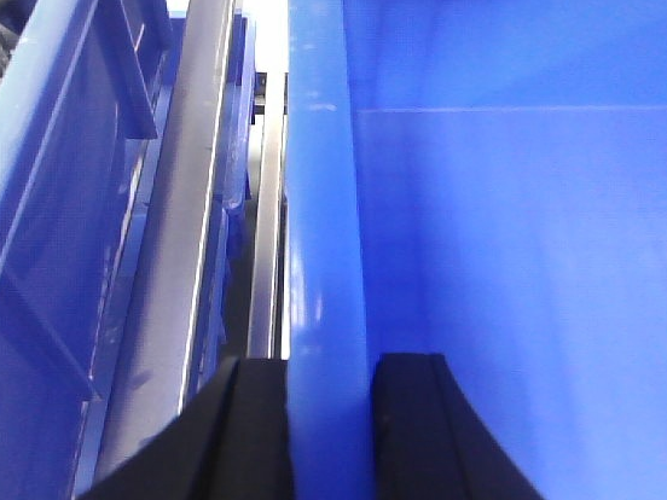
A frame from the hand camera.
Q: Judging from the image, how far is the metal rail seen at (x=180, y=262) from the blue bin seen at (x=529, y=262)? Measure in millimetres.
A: 186
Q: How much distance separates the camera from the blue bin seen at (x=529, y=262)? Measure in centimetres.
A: 30.0
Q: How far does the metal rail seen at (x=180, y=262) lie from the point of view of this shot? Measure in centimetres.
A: 33.3
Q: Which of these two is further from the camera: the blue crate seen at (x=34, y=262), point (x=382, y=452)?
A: blue crate seen at (x=34, y=262)
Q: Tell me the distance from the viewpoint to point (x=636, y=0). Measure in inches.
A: 10.9
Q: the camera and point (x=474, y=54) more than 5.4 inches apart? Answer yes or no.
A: Yes
